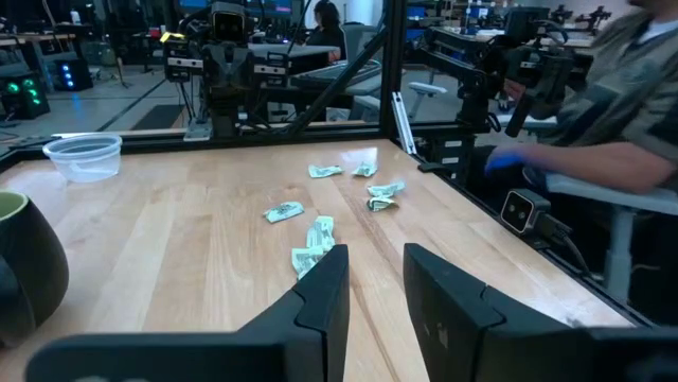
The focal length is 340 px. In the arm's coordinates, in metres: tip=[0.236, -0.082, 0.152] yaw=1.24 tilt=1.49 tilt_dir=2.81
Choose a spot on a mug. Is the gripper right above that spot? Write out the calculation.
Mug: pixel (34, 265)
Going straight down, the gripper lands: below the picture
Gap right in the picture ~ -0.239 m
Gap up in the picture ~ 0.118 m
Picture right, in the arm's axes = (cos(yaw), sin(yaw)) = (cos(1.24), sin(1.24)) = (0.325, 0.946)
Picture up, in the arm's axes = (-sin(yaw), cos(yaw)) = (-0.946, 0.325)
Move = gap right * picture right + gap up * picture up = -0.239 * (0.325, 0.946) + 0.118 * (-0.946, 0.325) = (-0.189, -0.188) m
Goal = tip + move = (0.236, -0.082) + (-0.189, -0.188) = (0.047, -0.270) m
Length of the move = sqrt((-0.189)**2 + (-0.188)**2) = 0.267 m
Lined up (within 0.02 m)? 0.267 >= 0.02, so no
